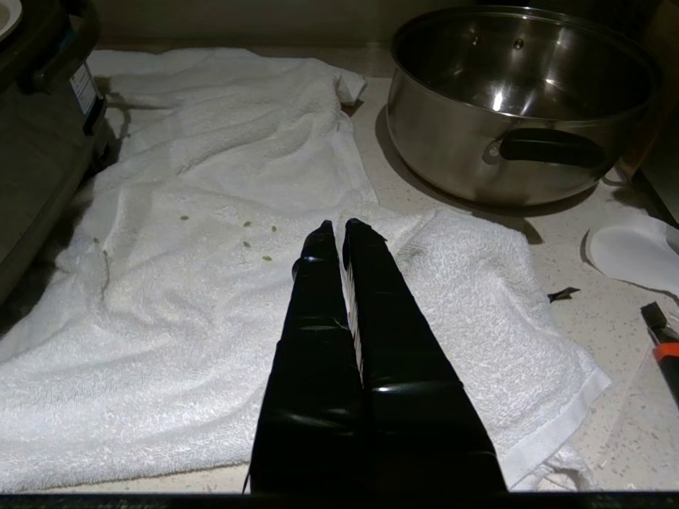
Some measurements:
Query: Seen from the camera, which is farther off, point 525,55 or point 358,197?
Result: point 525,55
Query: Which sits further from the lens, point 530,217 or point 199,25?
Result: point 199,25
Query: point 643,329 vs point 127,143, which is further away
Result: point 127,143
Query: Work out how far point 204,287 is from the camera's viewpoint.
Result: 37.1 cm
Query: Please compute the straight-line distance between point 358,197 and point 204,287.
Result: 17.6 cm
